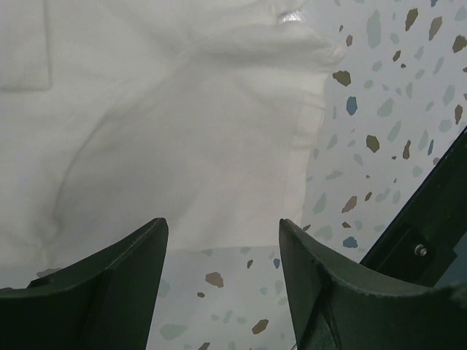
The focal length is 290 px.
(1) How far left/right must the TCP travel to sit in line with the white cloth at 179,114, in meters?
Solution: left: 0.032 m
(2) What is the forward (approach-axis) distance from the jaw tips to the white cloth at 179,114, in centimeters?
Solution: 8.2 cm
